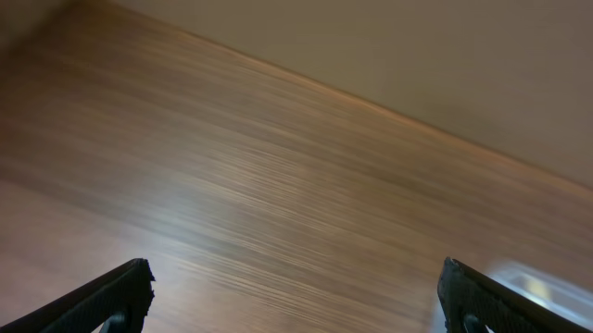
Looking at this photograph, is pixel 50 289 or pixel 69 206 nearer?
pixel 50 289

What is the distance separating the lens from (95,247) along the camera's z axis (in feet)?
0.996

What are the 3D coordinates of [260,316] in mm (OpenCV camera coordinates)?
(-36, 146, 292)

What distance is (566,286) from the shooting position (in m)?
0.331

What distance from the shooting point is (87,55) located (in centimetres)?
40.4

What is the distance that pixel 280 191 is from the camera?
0.347 m

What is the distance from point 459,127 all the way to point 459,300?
35.2cm

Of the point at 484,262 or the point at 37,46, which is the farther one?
the point at 37,46

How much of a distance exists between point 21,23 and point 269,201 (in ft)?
1.358

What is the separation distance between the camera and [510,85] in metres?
0.303

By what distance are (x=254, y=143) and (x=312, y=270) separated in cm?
16.3

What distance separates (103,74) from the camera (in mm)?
392

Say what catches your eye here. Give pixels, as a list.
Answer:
- clear box (539,284)

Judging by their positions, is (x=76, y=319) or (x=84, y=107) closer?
(x=76, y=319)

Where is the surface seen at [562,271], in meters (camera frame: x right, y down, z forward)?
(0.300, 0.118, 0.337)

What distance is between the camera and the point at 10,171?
1.077 ft

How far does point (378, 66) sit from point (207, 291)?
1.008 ft

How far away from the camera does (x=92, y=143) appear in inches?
13.81
